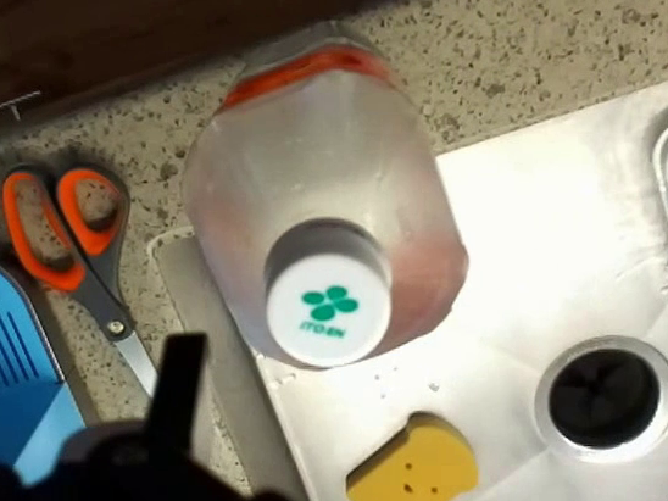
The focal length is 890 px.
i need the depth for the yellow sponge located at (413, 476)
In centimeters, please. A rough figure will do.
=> 72 cm.
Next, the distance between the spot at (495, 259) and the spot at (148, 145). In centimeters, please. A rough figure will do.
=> 30 cm.
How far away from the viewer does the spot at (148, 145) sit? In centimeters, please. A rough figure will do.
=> 49 cm.
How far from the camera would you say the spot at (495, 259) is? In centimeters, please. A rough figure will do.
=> 69 cm.
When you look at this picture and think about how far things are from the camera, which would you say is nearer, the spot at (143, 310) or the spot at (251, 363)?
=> The spot at (143, 310).
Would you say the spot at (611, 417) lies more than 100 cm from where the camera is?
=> Nope.
